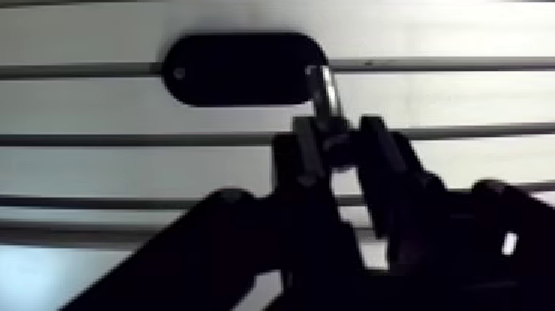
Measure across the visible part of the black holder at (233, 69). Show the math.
True size ≈ 4.5 cm
Opposite edges: (244, 33), (244, 105)
Size in the image = 105 − 33 = 72 px
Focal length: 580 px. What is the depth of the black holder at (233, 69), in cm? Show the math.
Distance = focal length × true size / size in the image = 580 × 4.5 / 72 = 36.2 cm
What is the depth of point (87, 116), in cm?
38.1
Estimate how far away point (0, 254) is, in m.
0.403
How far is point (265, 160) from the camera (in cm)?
39.1
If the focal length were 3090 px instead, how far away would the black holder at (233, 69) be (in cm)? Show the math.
Distance = focal length × true size / size in the image = 3090 × 4.5 / 72 = 193.1 cm
